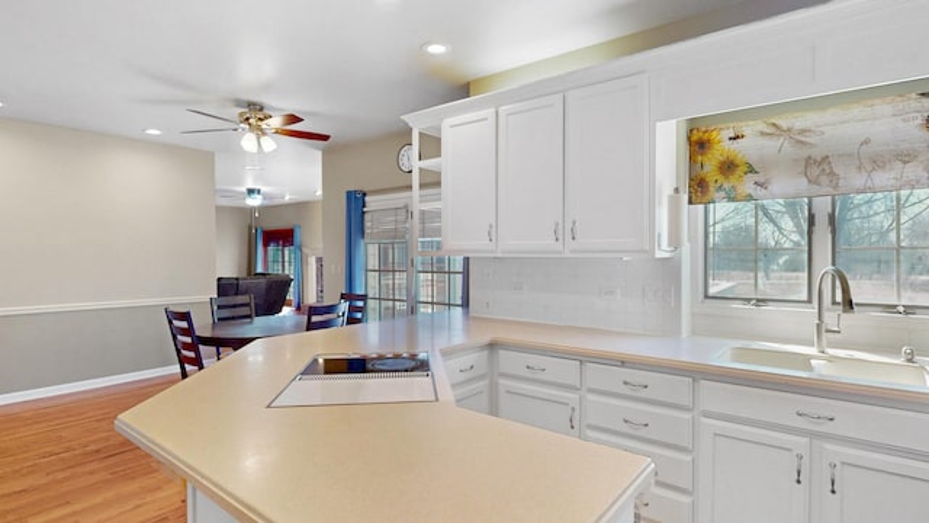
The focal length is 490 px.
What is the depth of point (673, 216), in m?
2.473
